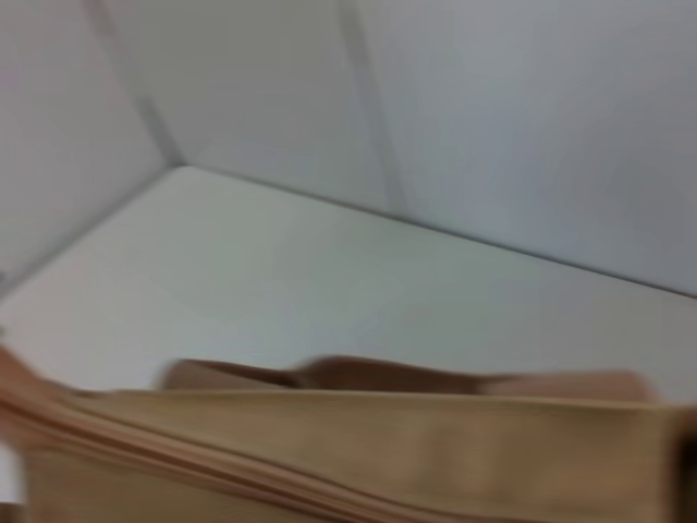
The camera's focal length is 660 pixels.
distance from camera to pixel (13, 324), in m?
The depth is 0.746 m.

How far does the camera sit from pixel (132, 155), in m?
It's roughly 0.876 m from the lens.

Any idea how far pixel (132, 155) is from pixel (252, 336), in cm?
roughly 39.7 cm

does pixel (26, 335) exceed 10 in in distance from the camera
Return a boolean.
true

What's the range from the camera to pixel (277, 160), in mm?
Close to 756 mm.

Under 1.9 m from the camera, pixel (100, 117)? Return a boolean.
true

